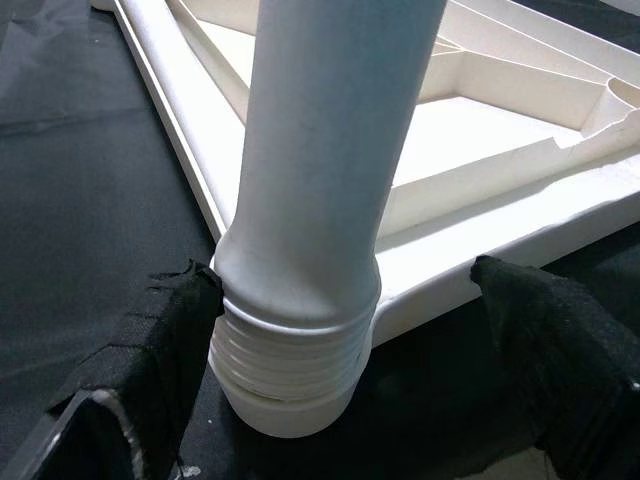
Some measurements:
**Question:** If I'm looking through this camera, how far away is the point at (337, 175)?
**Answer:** 7.5 cm

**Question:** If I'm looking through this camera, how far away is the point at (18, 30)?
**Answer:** 35.2 cm

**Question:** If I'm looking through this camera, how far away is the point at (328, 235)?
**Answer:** 8.5 cm

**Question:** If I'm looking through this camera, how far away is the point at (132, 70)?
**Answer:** 31.4 cm

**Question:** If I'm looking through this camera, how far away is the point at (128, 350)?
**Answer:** 6.4 cm

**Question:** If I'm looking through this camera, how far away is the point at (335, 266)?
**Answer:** 8.8 cm

